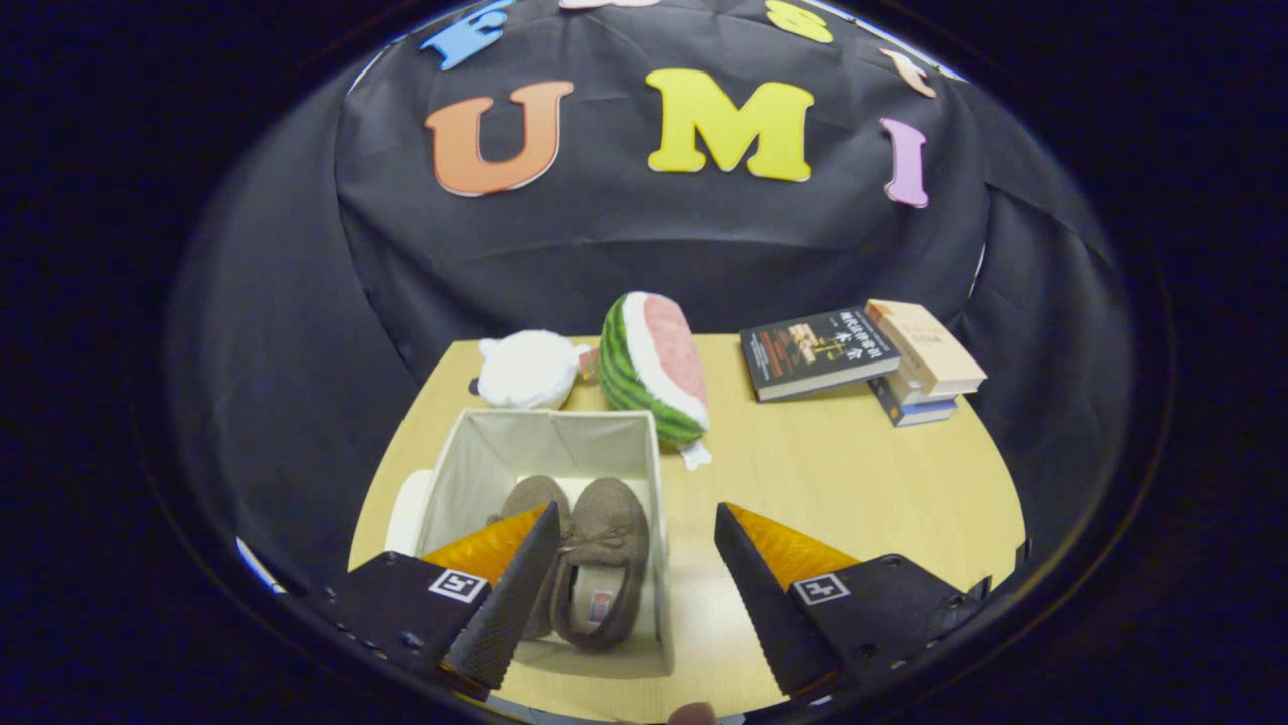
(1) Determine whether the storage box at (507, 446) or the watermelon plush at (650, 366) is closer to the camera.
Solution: The storage box.
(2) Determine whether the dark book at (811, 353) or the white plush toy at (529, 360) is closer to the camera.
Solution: The white plush toy.
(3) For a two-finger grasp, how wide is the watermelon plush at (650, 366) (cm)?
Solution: ~13.9 cm.
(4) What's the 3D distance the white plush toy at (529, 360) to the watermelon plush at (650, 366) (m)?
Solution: ~0.174 m.
